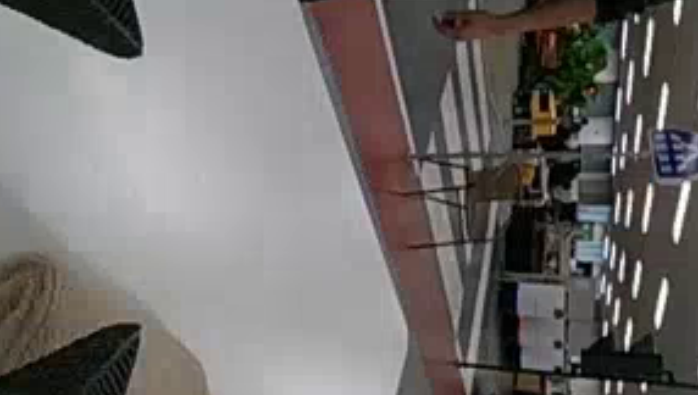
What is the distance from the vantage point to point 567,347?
25.100 feet

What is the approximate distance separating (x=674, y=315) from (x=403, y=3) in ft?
17.897

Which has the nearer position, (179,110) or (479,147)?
(179,110)

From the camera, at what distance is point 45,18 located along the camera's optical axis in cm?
15.3

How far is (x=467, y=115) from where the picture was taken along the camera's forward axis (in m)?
5.426

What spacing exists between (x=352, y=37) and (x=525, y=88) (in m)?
5.456

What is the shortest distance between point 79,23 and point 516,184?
3777 millimetres

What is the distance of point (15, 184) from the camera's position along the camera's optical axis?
250mm

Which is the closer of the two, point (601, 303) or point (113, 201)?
point (113, 201)

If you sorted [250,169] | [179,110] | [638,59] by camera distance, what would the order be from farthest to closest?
[638,59]
[250,169]
[179,110]

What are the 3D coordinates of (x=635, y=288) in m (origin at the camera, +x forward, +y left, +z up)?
(7.377, -4.028, -1.285)

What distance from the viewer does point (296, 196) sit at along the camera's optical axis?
50.7 cm

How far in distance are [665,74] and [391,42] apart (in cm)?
533.5

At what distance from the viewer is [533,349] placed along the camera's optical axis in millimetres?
7720

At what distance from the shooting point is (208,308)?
1.264ft

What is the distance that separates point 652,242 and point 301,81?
7.848m

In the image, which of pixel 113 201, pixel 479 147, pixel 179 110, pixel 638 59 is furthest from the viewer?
pixel 638 59

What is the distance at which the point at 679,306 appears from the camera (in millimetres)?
6290

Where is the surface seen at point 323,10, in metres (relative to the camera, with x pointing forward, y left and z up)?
(2.469, 0.120, 0.878)

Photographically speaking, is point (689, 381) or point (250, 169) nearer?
point (250, 169)

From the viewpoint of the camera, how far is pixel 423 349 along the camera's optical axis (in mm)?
4131

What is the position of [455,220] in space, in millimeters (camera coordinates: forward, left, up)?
(4949, -993, -215)

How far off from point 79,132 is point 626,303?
8.401 m
